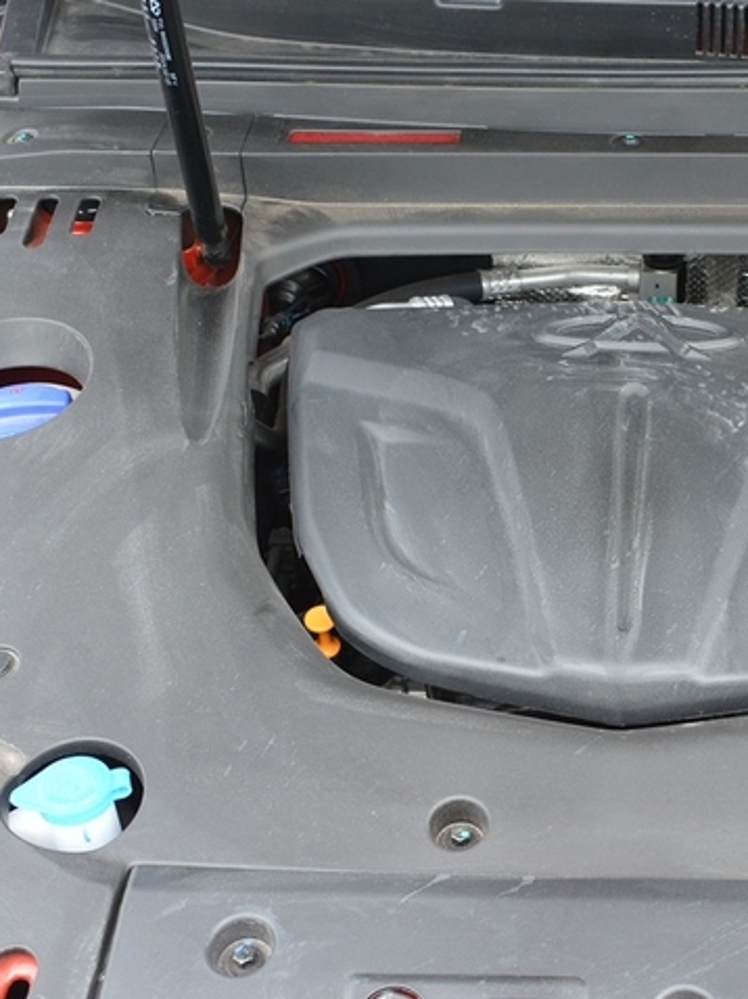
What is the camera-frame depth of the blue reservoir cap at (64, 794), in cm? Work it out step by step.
Edge pixels: (9, 804), (132, 777)
Physical span across the view ≈ 6.7 cm
Apparent span = √((132 − 9)² + (804 − 777)²) = 126 px
Focal length ≈ 1820 px
Depth = focal length × physical span / apparent span = 1820 × 6.7 / 126 = 96.8 cm
